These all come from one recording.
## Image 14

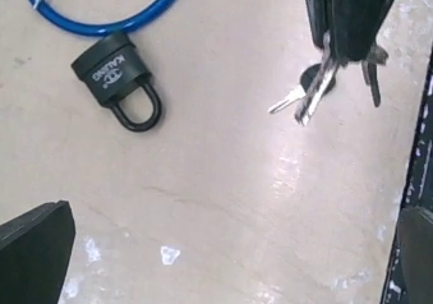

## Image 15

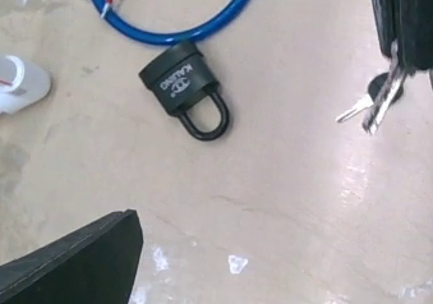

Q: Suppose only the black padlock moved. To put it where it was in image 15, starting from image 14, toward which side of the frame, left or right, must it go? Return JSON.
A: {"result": "right"}
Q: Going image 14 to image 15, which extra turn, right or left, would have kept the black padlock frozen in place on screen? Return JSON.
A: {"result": "right"}
